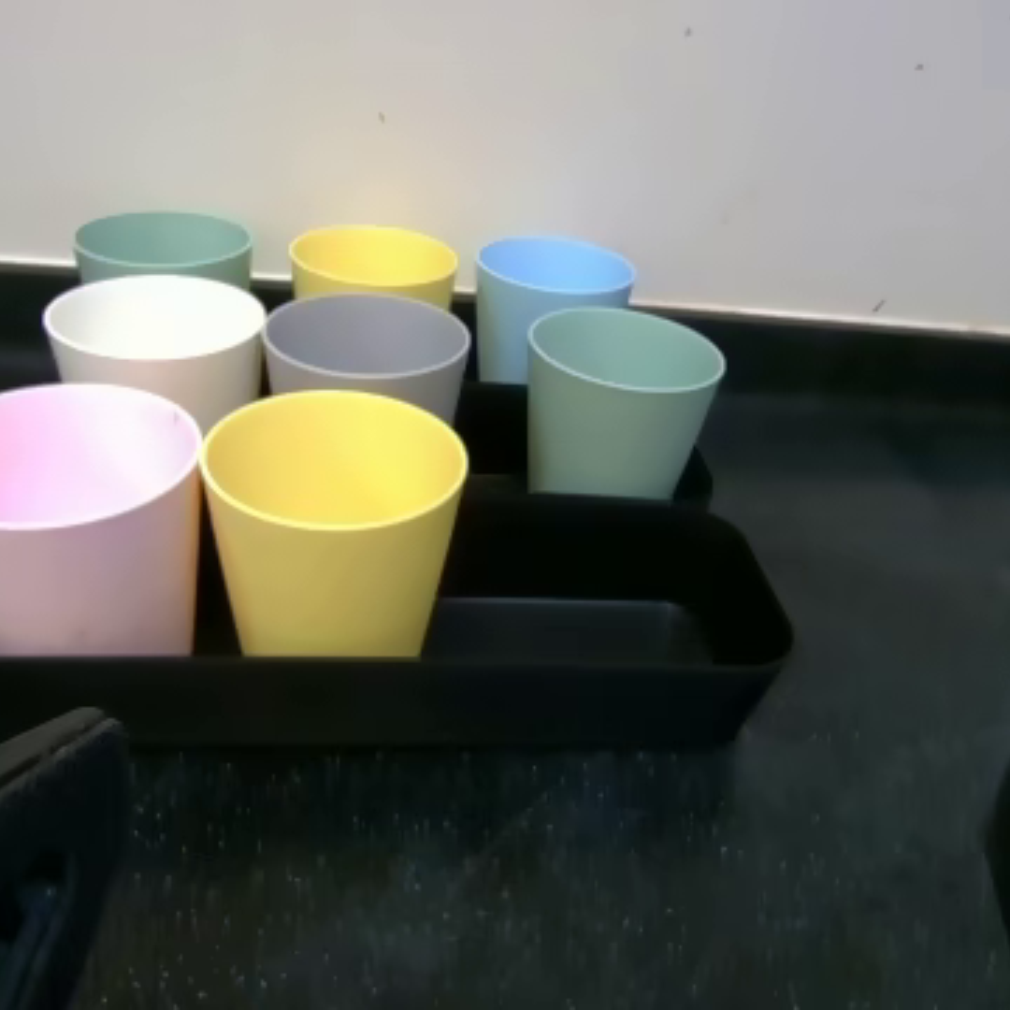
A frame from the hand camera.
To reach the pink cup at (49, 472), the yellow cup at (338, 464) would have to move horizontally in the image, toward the left.
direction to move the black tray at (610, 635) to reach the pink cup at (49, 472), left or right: left
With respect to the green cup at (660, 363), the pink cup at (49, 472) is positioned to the left in the frame.
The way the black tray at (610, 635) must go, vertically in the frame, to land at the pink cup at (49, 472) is up.
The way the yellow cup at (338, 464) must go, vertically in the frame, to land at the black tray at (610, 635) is down.
